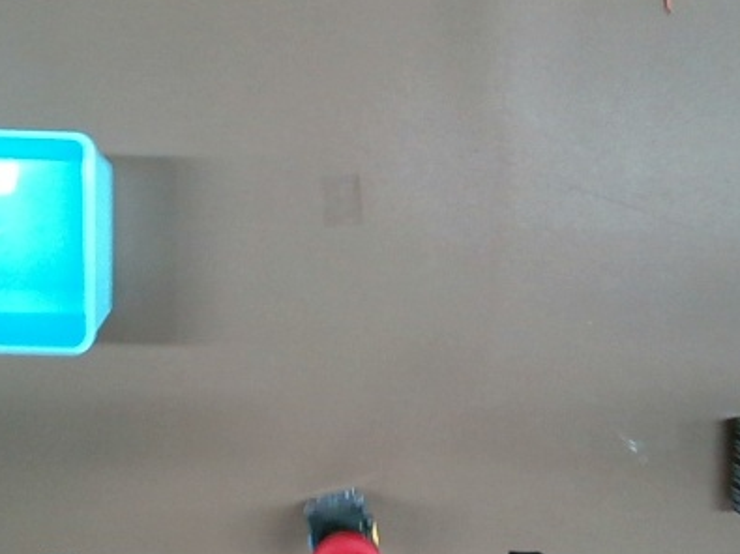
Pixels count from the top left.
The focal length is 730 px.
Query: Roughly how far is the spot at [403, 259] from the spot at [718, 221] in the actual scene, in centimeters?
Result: approximately 20 cm
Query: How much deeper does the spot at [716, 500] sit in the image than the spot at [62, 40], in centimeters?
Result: approximately 8 cm
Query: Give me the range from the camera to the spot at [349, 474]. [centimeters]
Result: approximately 45 cm
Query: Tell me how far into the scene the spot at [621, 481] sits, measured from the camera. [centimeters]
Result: approximately 47 cm
